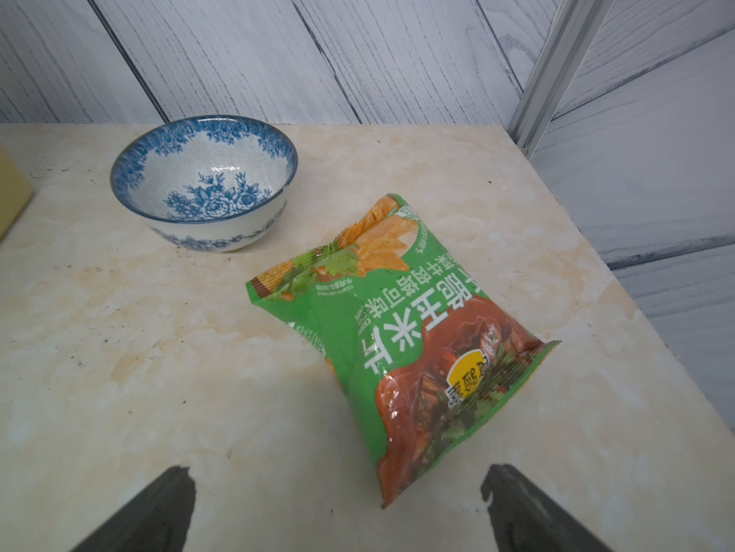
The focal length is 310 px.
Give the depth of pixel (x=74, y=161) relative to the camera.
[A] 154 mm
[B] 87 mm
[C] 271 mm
C
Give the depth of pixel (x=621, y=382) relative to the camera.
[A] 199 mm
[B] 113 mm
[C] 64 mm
A
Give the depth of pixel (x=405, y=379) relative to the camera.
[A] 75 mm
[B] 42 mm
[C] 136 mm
C
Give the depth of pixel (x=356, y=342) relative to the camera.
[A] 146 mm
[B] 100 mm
A
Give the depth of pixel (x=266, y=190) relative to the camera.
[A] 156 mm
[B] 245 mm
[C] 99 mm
B
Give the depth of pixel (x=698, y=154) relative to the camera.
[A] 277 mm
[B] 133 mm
A
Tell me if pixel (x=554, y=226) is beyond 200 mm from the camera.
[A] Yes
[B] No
A
